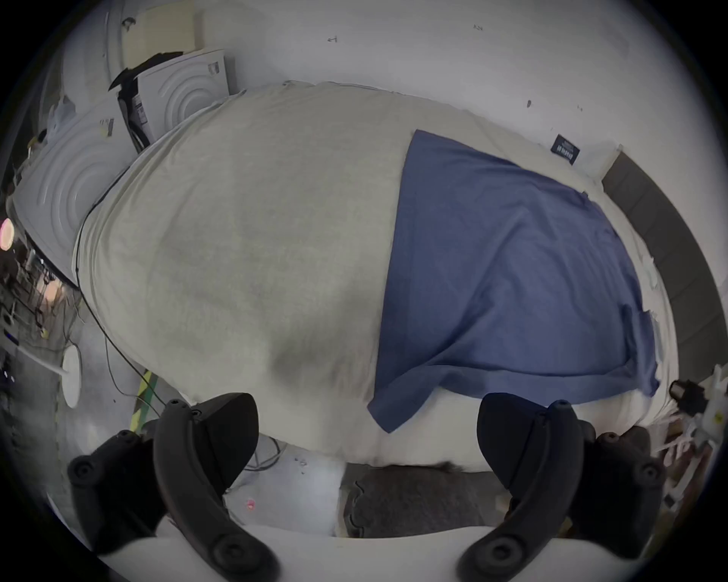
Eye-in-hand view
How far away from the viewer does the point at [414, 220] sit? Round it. Looks like 0.24 m.
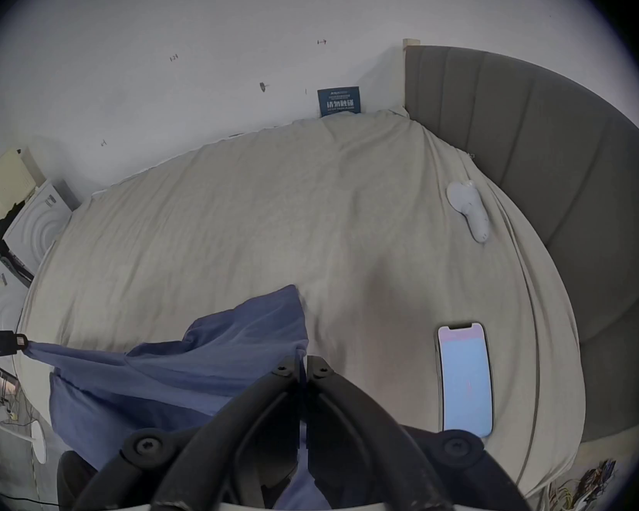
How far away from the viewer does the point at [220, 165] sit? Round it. Looks like 0.60 m.
